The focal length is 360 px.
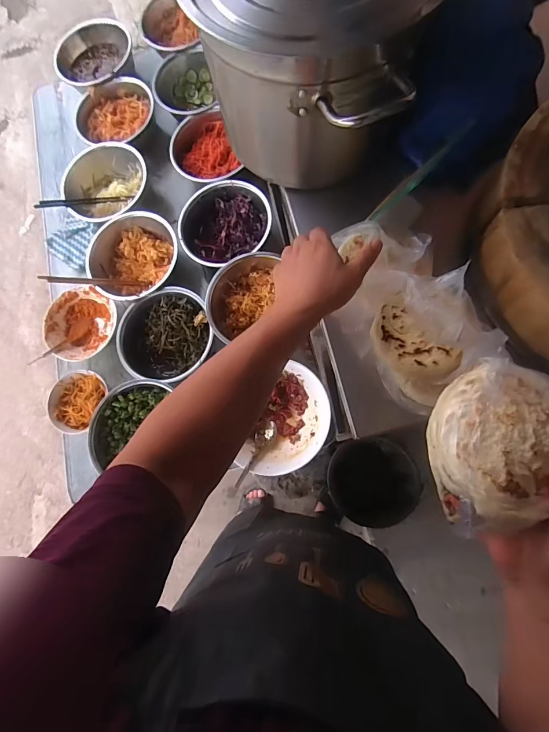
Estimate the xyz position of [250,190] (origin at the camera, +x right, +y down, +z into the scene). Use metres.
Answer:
(-0.055, -0.399, 0.814)

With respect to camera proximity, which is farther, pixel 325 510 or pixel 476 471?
pixel 325 510

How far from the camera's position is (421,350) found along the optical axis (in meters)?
0.44

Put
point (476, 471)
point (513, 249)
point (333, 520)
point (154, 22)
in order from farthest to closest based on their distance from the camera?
1. point (333, 520)
2. point (154, 22)
3. point (513, 249)
4. point (476, 471)

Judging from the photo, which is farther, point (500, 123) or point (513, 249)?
point (500, 123)

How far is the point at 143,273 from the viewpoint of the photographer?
2.724ft

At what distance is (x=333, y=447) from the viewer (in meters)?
1.09

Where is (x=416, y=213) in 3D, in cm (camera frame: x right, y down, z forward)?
(21.6, -23.2, 54.6)

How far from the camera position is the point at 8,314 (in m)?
1.68

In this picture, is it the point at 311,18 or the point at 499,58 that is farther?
the point at 499,58

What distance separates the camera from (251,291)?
0.78 meters

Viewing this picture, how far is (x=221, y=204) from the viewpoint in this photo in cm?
82.8

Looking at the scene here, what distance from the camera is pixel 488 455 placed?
0.922 feet

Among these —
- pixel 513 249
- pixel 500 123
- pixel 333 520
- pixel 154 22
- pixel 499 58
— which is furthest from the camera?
pixel 333 520

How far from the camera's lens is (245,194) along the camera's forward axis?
0.82m

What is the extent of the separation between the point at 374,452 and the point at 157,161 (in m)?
0.94

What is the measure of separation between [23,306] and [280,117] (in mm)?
1680

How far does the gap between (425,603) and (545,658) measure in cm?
103.6

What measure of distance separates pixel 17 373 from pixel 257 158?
159.8 cm

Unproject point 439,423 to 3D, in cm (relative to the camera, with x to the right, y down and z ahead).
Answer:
(14.2, 5.0, 30.8)

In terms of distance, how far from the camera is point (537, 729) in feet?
1.00

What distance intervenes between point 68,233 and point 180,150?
0.35 m

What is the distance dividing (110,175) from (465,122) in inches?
31.77
